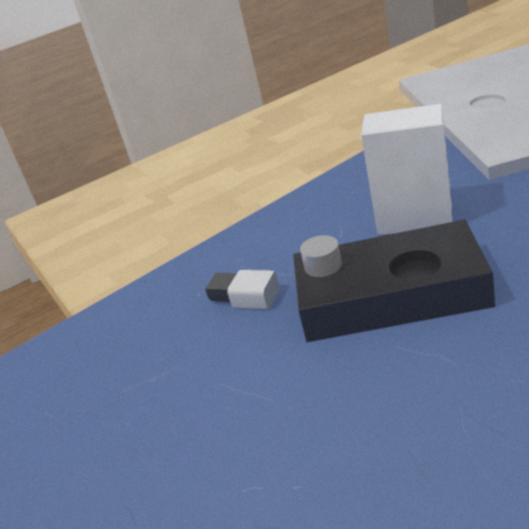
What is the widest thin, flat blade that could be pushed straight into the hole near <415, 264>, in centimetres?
3 cm.
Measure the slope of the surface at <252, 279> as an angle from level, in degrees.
0°.
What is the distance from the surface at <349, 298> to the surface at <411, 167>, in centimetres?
11 cm.
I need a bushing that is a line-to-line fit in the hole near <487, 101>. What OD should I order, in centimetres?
3 cm.
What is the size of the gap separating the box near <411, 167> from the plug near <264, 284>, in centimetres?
8 cm.
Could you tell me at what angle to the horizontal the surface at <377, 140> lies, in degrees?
90°.
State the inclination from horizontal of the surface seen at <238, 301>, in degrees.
89°.
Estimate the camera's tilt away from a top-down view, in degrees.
58°.
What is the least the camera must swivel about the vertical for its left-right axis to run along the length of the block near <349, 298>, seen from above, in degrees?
1°.
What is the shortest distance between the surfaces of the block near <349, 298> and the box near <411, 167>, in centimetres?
3 cm.
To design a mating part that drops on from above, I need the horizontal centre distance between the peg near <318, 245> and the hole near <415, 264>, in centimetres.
6 cm.
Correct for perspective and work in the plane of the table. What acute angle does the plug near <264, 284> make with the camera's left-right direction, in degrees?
20°.
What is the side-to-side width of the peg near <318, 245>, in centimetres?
2 cm.
